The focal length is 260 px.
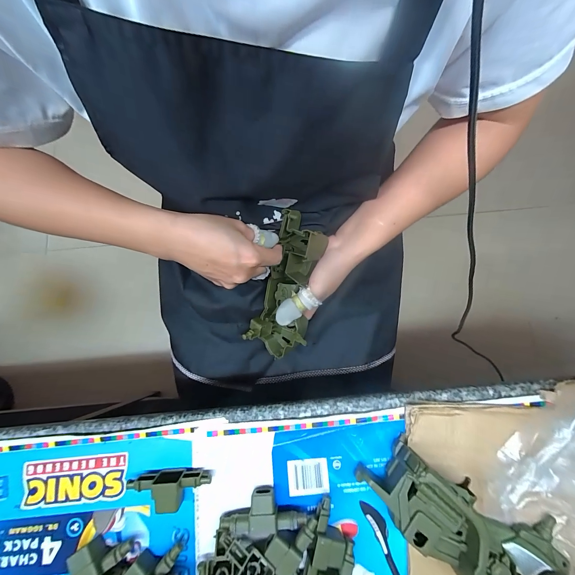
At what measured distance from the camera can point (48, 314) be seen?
3.475 feet

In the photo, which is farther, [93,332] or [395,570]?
[93,332]

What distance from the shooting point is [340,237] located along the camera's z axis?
309mm

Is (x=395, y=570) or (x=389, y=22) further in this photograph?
(x=395, y=570)

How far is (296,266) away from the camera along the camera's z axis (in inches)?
12.70

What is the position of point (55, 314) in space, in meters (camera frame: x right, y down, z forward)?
(-0.938, 0.109, 1.061)

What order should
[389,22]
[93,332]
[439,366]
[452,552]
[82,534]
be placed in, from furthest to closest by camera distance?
[93,332]
[439,366]
[82,534]
[452,552]
[389,22]

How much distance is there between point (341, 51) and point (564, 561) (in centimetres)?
39.8

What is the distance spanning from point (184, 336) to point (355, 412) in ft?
0.901

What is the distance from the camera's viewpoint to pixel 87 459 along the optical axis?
23.1cm

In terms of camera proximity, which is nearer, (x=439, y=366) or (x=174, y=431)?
(x=174, y=431)

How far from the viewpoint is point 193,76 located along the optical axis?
0.171 m

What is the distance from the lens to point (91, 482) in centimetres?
22.7

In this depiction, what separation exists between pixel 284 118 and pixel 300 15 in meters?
0.053

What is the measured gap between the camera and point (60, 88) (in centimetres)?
19.8

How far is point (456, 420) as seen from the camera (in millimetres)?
231

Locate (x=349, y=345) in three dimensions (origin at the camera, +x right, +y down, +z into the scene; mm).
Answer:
(88, 81, 368)

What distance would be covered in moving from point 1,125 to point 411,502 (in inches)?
17.00

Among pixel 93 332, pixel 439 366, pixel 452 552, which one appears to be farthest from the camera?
pixel 93 332

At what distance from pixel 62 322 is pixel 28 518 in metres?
1.106

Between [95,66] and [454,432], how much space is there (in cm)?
38.7

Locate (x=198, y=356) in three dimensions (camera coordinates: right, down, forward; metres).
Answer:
(-0.132, 0.103, 0.392)

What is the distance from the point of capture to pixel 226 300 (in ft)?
1.170
